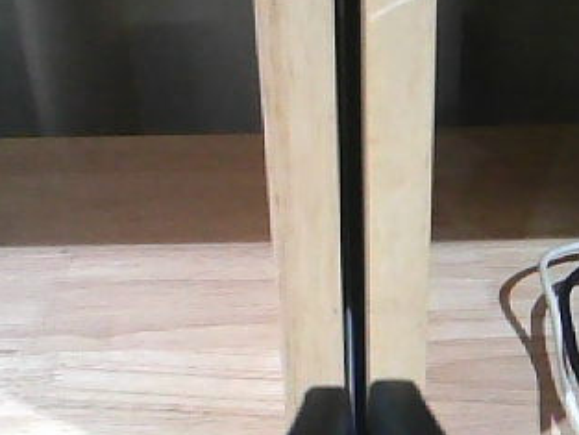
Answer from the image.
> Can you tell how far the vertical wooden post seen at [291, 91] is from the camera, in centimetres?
About 22.0 centimetres
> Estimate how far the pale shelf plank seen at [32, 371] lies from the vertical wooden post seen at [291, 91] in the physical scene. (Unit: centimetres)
About 20.3 centimetres
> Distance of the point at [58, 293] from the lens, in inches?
About 16.4 inches
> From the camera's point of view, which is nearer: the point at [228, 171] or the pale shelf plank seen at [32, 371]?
The pale shelf plank seen at [32, 371]
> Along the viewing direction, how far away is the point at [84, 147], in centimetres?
About 55.6 centimetres
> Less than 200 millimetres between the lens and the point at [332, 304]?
No
